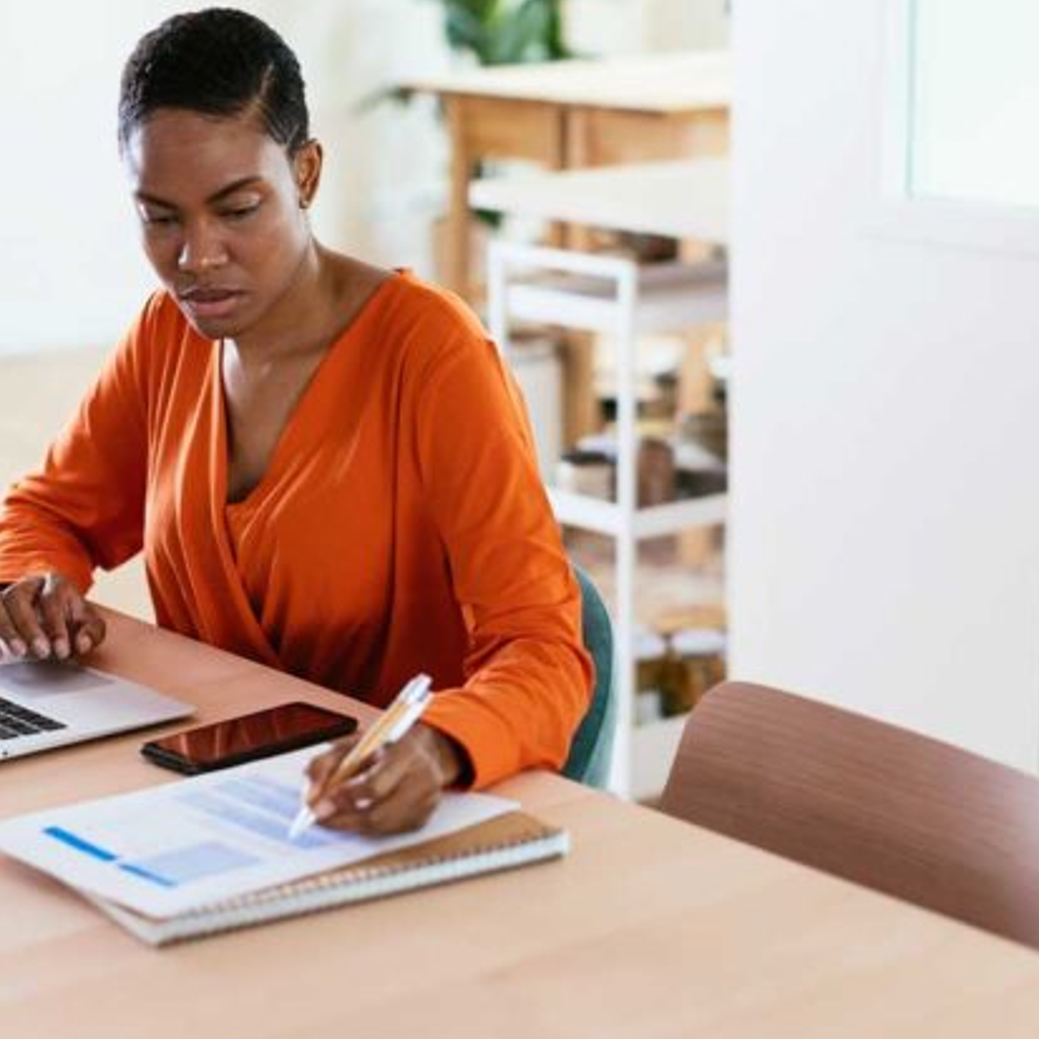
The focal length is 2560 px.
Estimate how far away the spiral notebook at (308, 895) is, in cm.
149.6
